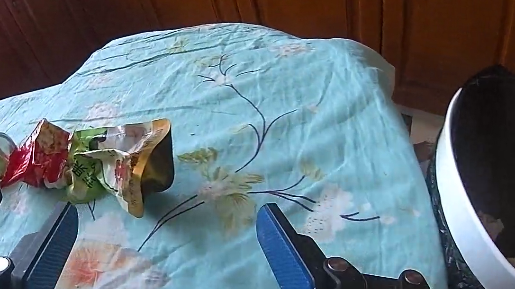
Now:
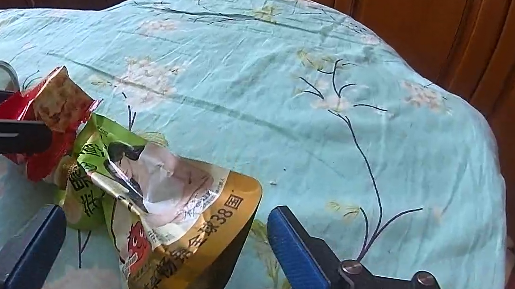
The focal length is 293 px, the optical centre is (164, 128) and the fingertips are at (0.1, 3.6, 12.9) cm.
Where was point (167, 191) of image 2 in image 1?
[127, 145]
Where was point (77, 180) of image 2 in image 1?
[77, 170]
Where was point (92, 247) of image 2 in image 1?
[99, 205]
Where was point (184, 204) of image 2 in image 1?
[135, 145]
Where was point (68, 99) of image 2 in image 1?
[55, 134]
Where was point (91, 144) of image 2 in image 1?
[80, 147]
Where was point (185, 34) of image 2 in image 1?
[119, 79]
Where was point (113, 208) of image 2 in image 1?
[102, 170]
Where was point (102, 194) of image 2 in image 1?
[94, 170]
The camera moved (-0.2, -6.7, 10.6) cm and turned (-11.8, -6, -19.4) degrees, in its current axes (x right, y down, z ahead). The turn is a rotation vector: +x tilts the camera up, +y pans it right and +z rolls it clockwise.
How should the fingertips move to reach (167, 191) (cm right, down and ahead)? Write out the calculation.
Same point in image 1: (127, 145)
Lens distortion: small
Without the rotation = (127, 145) rotated by (11.8, 6, 19.4) degrees = (164, 77)
Shift in y = 77 − 191 = -114 px
Pixels from centre = 77 − 128 = -51 px
Depth = (focal length × move down − pixels from centre × move ahead) / shift = (293 × (-6.7) − (-51) × 10.6) / (-114) = (-1963.1 − (-540.6)) / (-114) = -1422.5 / (-114) = 12.5 cm
Right of the camera = (x − centre x) × depth / focal length = (167 − 164) × 12.5 / 293 = 0.1 cm
Down from the camera = (y − centre y) × depth / focal length = (191 − 128) × 12.5 / 293 = 2.7 cm
Offset = (right, down, depth) − fingertips = (0.1, 2.7, 12.5) − (0.1, 3.6, 12.9) = (0.0, -0.9, -0.4) cm
Between the fingers? maybe
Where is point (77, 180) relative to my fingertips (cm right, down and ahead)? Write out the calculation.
Same point in image 1: (77, 170)
Lens distortion: small
Without the rotation = (77, 170) rotated by (11.8, 6, 19.4) degrees = (110, 85)
Shift in y = 85 − 180 = -95 px
Pixels from centre = 85 − 128 = -43 px
Depth = (focal length × move down − pixels from centre × move ahead) / shift = (293 × (-6.7) − (-43) × 10.6) / (-95) = (-1963.1 − (-455.8)) / (-95) = -1507.3 / (-95) = 15.9 cm
Right of the camera ≈ -4.9 cm
Down from the camera ≈ 2.9 cm
Offset = (right, down, depth) − fingertips = (-4.9, 2.9, 15.9) − (0.1, 3.6, 12.9) = (-5.0, -0.7, 3.0) cm
Between the fingers? no
